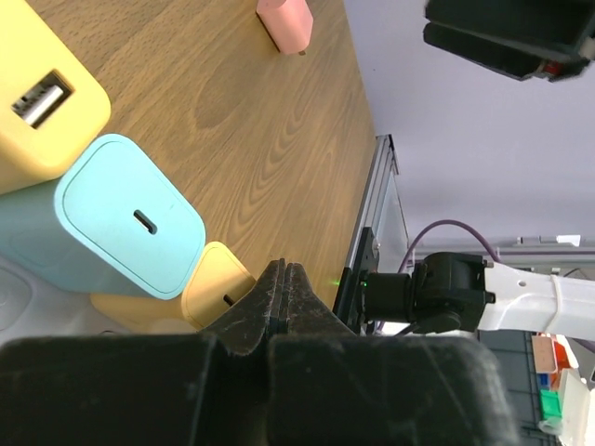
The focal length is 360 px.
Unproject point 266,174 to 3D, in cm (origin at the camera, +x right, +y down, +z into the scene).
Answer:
(-2.6, -4.2, 28.3)

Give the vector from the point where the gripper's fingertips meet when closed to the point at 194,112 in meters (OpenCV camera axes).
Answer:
(-0.056, -0.084, 0.062)

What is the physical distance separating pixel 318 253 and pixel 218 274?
259mm

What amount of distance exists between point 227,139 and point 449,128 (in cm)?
48.8

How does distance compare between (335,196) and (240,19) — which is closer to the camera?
(240,19)

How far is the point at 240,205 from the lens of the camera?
9.85 inches

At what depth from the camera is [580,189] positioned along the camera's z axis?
0.631m

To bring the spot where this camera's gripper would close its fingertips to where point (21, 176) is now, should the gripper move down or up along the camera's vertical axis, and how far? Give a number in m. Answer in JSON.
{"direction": "up", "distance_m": 0.026}

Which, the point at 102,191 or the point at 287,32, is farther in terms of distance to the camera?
the point at 287,32

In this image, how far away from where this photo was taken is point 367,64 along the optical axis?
1.820 feet

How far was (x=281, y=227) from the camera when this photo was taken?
30.3cm

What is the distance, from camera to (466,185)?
0.694 meters

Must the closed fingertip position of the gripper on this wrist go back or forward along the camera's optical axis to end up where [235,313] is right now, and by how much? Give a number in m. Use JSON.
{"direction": "back", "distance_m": 0.058}

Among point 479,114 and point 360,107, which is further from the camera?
point 479,114

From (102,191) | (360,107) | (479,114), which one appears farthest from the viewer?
(479,114)

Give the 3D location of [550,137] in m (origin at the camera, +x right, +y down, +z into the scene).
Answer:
(0.399, -0.144, 0.573)

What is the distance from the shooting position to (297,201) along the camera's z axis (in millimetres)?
332

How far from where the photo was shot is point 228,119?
0.241 m

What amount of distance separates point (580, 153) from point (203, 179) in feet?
2.077

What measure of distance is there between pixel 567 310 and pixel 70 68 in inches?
17.32

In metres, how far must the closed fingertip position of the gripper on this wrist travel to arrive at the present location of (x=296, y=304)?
0.053

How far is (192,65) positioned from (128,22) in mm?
44

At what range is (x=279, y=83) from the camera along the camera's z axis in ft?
1.004

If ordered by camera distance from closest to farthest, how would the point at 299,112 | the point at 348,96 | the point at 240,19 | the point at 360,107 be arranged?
the point at 240,19 → the point at 299,112 → the point at 348,96 → the point at 360,107

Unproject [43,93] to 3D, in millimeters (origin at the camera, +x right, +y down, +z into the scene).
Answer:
(-50, -26, 71)

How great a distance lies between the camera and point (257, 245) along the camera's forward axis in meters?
0.269
